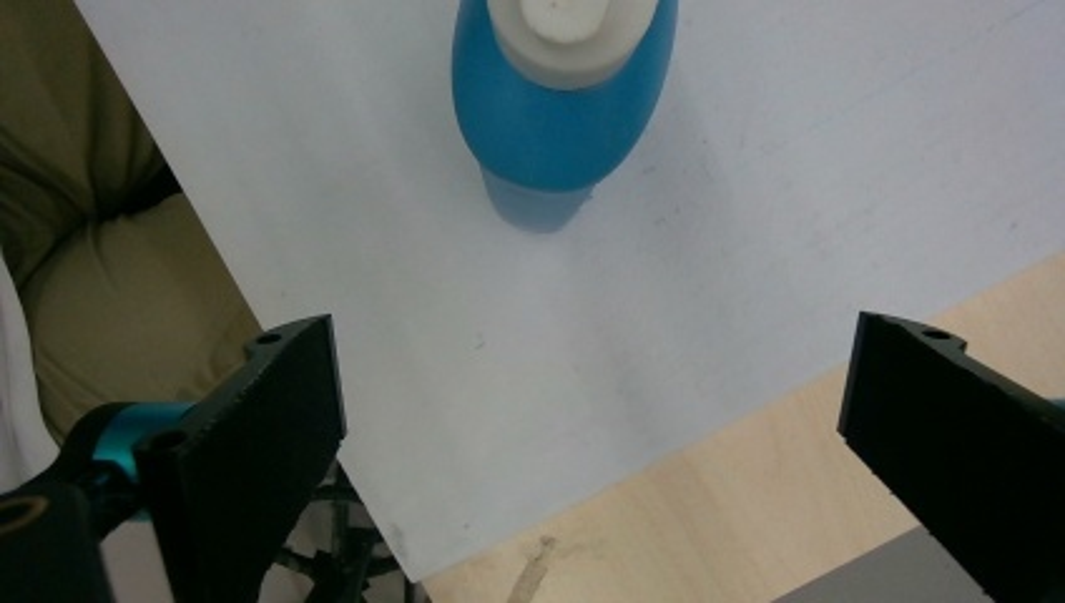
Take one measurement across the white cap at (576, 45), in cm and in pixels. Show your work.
True size ≈ 2.6 cm
Opposite edges: (501, 45), (634, 45)
Size in the image = 634 − 501 = 133 px
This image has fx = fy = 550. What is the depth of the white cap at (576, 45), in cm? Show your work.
Distance = focal length × true size ÷ size in the image = 550 × 2.6 ÷ 133 = 10.8 cm
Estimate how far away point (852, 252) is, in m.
0.30
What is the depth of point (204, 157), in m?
0.29
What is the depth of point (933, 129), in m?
0.29
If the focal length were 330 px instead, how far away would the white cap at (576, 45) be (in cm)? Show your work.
Distance = focal length × true size ÷ size in the image = 330 × 2.6 ÷ 133 = 6.5 cm
